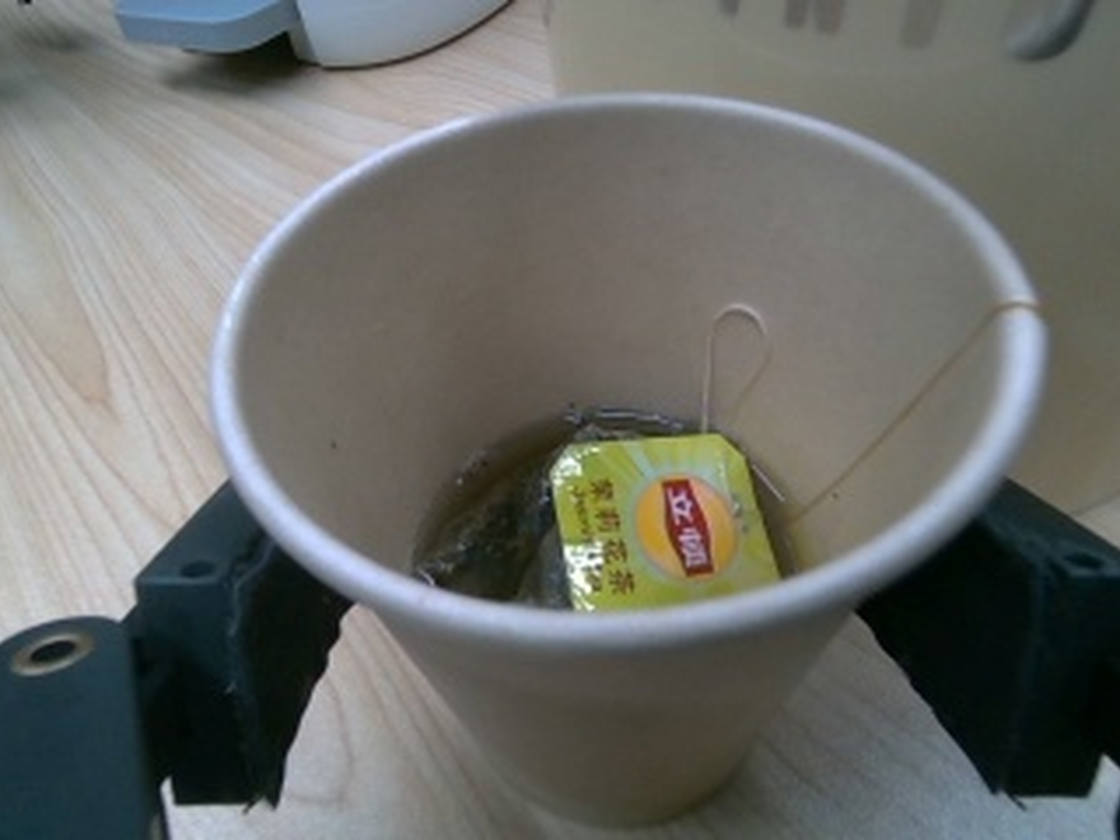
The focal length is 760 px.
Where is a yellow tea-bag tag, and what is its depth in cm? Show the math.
Pixel: (663, 533)
Edges: (563, 535), (753, 503)
Apparent size = √((753 - 563)² + (535 - 503)²) = 193 px
True size ≈ 2.4 cm
Depth = focal length × true size / apparent size = 760 × 2.4 / 193 = 9.5 cm
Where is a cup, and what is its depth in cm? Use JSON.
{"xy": [509, 278], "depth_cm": 9.8}
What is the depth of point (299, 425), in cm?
7.7
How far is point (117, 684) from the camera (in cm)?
5.7
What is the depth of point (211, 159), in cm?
26.8
